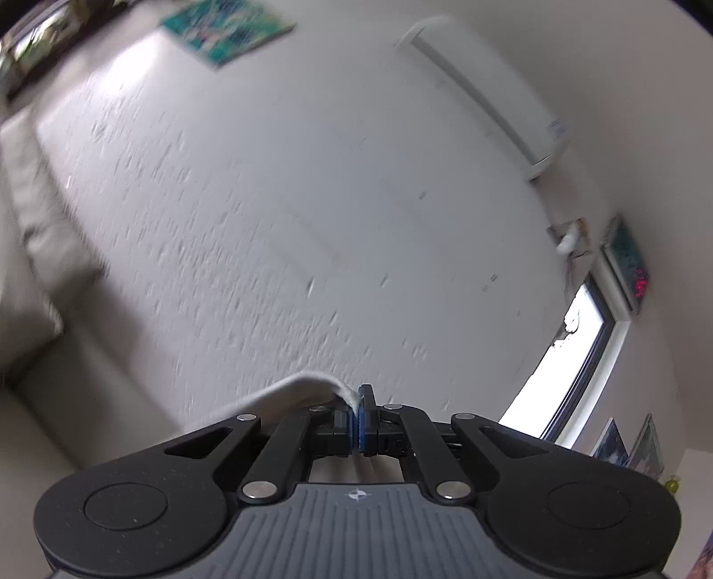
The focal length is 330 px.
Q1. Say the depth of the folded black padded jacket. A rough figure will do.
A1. can't see any folded black padded jacket

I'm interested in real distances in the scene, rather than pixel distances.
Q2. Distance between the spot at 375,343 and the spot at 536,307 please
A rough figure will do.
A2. 700mm

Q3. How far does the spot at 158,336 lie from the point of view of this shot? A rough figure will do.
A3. 848mm

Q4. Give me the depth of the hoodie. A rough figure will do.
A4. not found

